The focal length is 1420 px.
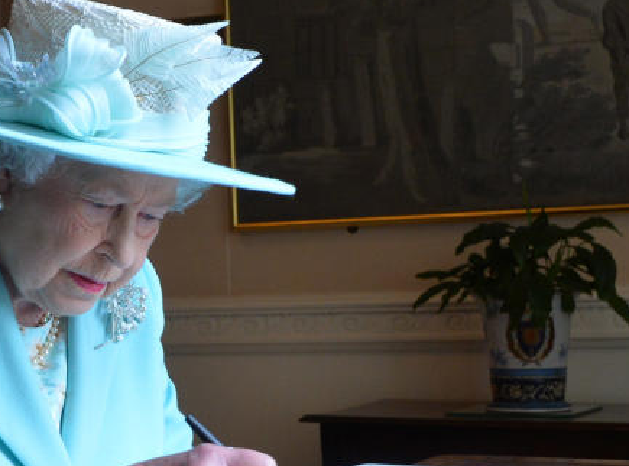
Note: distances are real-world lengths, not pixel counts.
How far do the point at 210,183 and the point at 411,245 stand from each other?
2530 millimetres

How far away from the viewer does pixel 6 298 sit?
1.79 meters

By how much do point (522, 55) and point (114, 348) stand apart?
239 cm

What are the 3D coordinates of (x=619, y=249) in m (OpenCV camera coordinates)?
(0.85, 0.05, 4.05)

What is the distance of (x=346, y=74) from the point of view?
14.1 feet

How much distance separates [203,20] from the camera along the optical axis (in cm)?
447

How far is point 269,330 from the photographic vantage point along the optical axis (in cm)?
442

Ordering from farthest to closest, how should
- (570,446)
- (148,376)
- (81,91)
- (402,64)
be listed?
(402,64) > (570,446) > (148,376) > (81,91)

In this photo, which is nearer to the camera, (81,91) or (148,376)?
(81,91)

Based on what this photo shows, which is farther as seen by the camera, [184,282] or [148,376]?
[184,282]

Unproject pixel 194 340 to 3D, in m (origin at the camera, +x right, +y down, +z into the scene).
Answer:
(-0.38, 0.34, 4.50)

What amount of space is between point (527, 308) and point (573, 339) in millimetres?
390

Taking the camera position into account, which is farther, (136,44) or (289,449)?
(289,449)

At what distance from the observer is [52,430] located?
176 cm

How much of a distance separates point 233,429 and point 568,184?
1.29 metres

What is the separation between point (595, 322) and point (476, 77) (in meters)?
0.77

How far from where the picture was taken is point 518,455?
144 inches

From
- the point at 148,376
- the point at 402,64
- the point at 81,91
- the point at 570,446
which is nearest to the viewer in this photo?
the point at 81,91

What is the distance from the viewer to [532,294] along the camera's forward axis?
3.72 meters

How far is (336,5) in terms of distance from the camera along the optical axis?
431cm

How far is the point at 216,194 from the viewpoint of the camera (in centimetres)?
451

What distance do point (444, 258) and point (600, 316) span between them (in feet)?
1.56

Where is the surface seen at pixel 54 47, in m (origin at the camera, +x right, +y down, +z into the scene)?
(-0.33, -0.24, 1.79)
